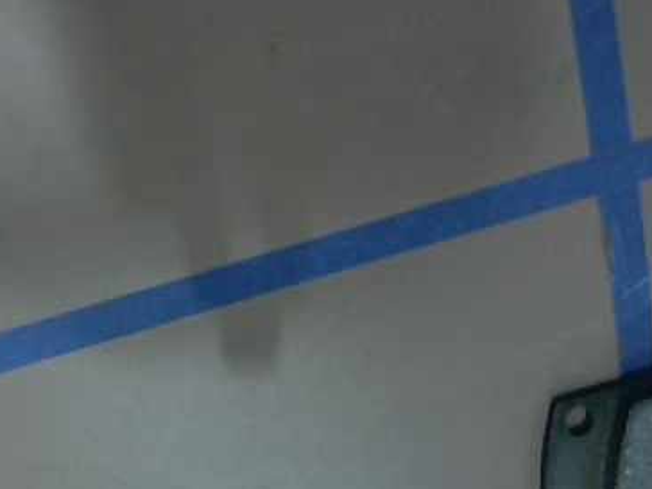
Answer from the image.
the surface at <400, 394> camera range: 0.213 m
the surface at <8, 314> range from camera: 0.185 m
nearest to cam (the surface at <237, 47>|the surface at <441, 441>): the surface at <237, 47>
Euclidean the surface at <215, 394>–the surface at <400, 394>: 0.047 m
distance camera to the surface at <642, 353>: 0.223 m
